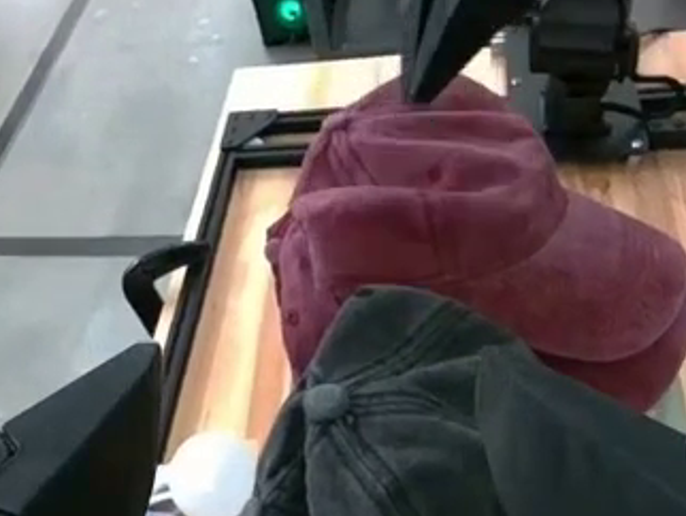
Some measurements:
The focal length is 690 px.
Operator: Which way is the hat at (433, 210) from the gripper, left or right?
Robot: right
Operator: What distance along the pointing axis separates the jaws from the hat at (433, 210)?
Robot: 235 millimetres
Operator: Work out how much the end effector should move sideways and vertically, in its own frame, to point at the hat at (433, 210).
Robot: 73 millimetres right / 33 millimetres down
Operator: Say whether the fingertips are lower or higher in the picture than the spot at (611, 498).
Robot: higher
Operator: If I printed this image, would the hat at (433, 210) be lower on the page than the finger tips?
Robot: no
